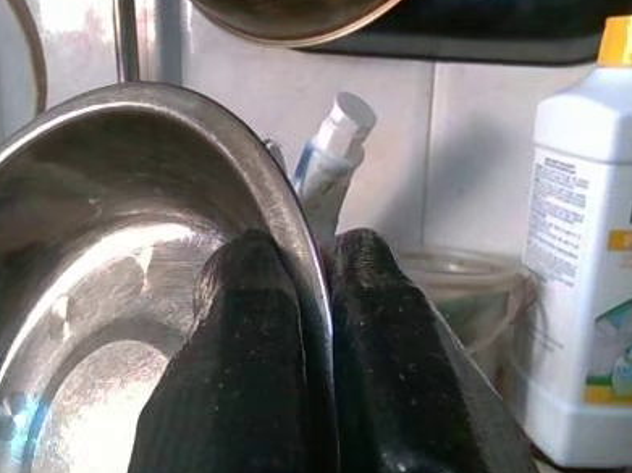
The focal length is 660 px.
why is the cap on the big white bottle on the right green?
it isn't green, the cap on that bottle is yellow-orange.

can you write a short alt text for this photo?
a black gripper holds the rim of a shiny metal bowl near a white bottle and a tiled wall.

In this picture, how far from the camera is the point at column 183, row 304 (m)?
0.153 m

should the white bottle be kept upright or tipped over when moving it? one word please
upright

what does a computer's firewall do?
it filters network traffic to block connections that aren't allowed.

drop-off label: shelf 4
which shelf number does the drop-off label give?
shelf 4

